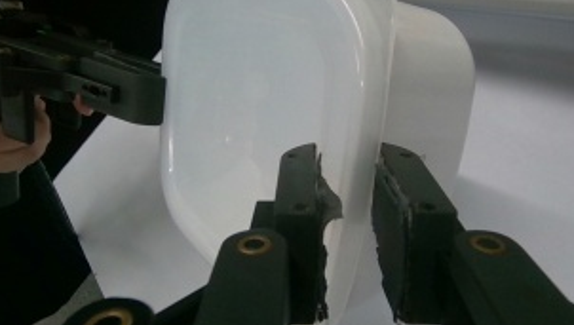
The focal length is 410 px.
front-most of the point at (489, 179), the point at (491, 23): The point at (489, 179).
pixel of the container: (259, 88)
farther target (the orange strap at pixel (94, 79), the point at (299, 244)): Orange strap not visible.
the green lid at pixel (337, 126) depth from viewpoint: Not in this picture.
